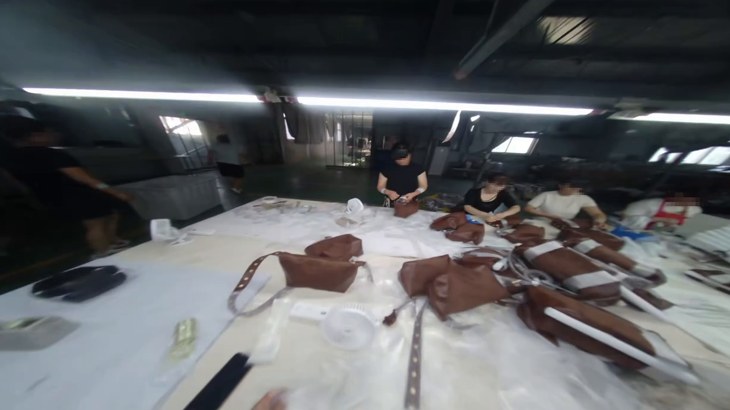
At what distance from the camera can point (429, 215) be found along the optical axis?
5.959ft

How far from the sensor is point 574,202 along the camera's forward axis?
1.825 meters

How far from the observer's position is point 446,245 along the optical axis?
47.49 inches

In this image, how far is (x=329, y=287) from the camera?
2.660ft

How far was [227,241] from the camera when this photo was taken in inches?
45.64

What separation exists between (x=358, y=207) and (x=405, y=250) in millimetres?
630

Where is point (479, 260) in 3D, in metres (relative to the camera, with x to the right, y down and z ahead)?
(0.566, 0.365, 0.888)

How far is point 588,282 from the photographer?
2.127ft

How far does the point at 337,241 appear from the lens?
3.540 feet

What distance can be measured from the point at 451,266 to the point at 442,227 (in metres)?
0.546

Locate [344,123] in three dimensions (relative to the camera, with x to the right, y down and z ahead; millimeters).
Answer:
(-828, -4607, 8102)

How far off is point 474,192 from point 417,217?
3.149 feet

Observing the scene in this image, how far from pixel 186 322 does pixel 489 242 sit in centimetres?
158.4

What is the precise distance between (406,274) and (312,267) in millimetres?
419

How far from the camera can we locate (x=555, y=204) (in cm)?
190.9

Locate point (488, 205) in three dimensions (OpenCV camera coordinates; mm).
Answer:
(1287, 16, 1891)

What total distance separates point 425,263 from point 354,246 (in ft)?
1.272

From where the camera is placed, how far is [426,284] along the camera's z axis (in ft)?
2.648
